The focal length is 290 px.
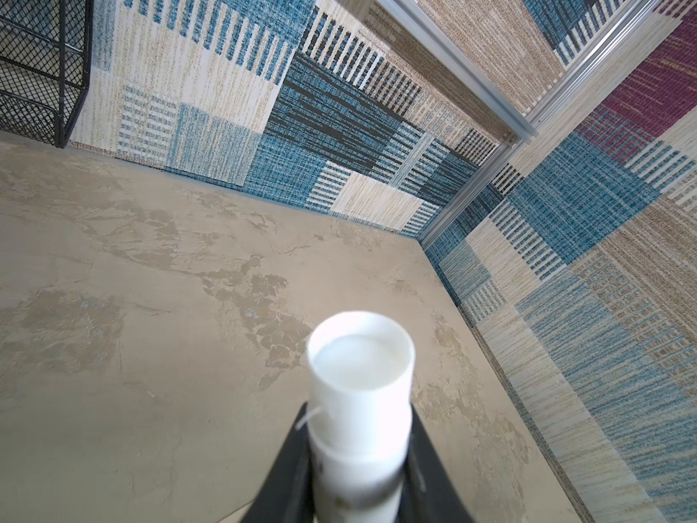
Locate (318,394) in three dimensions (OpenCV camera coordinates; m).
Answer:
(-0.006, 0.027, 0.064)

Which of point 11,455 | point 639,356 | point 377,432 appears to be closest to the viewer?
point 377,432

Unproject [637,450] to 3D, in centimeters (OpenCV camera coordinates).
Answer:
(51.0, 31.1, 50.9)

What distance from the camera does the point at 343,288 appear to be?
55.1cm

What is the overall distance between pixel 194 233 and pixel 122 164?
0.495 ft

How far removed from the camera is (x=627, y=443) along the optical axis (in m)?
0.519

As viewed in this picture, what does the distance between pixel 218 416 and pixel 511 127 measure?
0.727 metres

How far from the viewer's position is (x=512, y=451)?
0.529m

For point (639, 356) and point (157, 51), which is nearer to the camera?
point (157, 51)

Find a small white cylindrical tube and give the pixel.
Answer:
[360, 362]

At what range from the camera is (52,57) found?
0.357m

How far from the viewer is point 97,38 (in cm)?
37.1

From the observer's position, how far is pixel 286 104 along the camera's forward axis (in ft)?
1.661

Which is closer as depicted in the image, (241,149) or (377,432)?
(377,432)

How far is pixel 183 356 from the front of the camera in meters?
0.331

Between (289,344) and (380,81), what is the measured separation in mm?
456

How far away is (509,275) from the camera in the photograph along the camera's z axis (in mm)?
716

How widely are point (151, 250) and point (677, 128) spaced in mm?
877
